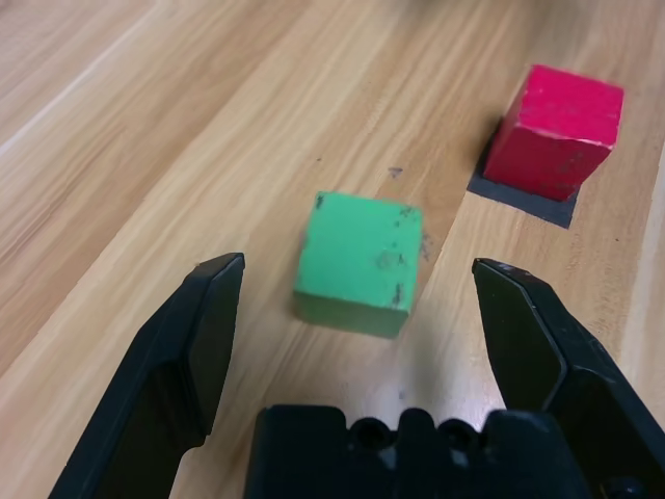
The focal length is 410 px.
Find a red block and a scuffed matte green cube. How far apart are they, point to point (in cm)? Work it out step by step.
Red block: at (559, 129), depth ≈ 16.2 cm
Scuffed matte green cube: at (358, 259), depth ≈ 13.9 cm
Difference across the image ≈ 9.6 cm
Depth difference = 16.2 - 13.9 = 2.3 cm
Total distance = √(difference across the image² + depth difference²) = √(9.6² + 2.3²) = 9.9 cm
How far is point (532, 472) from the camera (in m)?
0.056
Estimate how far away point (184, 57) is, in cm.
24.3
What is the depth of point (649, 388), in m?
0.156
